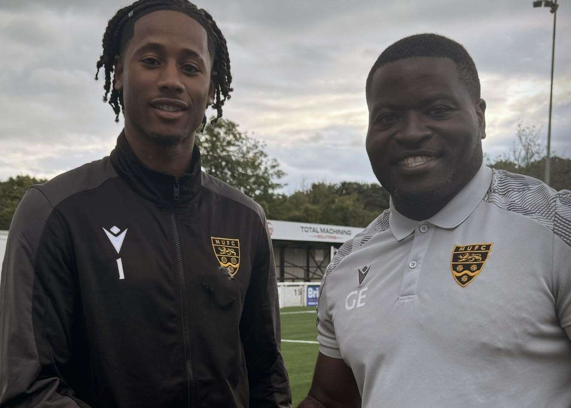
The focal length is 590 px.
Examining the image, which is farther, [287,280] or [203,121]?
[287,280]

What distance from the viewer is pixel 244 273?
8.86ft

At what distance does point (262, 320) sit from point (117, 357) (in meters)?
0.74

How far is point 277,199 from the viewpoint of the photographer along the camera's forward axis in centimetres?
5116

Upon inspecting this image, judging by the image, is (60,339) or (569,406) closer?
(569,406)

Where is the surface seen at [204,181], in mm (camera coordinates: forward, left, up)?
(2832, 391, 106)

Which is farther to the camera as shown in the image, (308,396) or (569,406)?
(308,396)

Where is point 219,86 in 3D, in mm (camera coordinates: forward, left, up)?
(3115, 350, 618)

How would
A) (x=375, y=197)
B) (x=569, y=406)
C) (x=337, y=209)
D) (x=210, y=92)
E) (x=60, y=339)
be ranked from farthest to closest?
(x=375, y=197) → (x=337, y=209) → (x=210, y=92) → (x=60, y=339) → (x=569, y=406)

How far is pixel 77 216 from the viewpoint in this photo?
2.38m

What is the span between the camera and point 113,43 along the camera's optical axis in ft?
9.08

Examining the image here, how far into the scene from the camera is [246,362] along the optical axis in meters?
2.79

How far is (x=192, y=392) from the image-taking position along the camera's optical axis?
7.85 feet

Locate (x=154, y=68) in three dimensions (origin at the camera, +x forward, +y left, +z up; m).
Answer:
(2.53, 0.56, 0.58)

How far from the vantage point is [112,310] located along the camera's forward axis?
91.3 inches

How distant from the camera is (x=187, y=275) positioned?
2.49 meters

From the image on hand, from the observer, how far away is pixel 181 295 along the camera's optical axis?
2.45 m

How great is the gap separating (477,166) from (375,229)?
0.53 meters

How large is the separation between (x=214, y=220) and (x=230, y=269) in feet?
0.78

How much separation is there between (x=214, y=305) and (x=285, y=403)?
2.19ft

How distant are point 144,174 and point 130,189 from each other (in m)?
0.09

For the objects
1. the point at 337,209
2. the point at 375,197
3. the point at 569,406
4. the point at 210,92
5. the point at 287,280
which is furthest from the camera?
the point at 375,197

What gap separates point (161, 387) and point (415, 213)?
1213 mm
